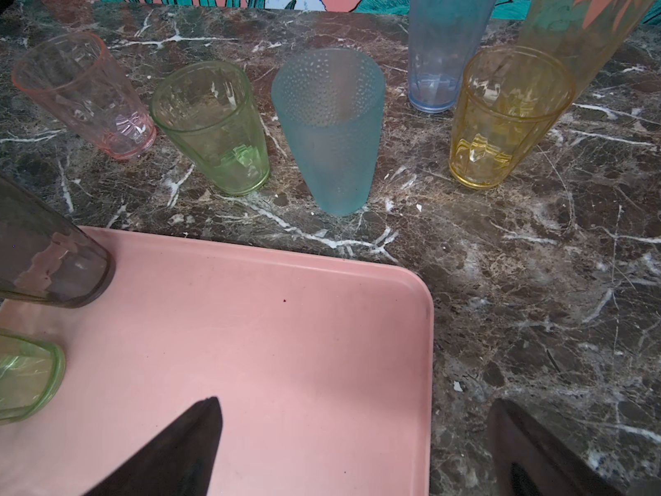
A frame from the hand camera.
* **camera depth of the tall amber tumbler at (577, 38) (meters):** 0.204
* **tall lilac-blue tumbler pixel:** (443, 56)
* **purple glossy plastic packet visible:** No.
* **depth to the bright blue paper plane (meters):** No bright blue paper plane in this image.
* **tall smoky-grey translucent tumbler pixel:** (23, 240)
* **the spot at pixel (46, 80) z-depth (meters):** 0.309
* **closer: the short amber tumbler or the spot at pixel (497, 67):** short amber tumbler
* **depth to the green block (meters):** Not in this picture.
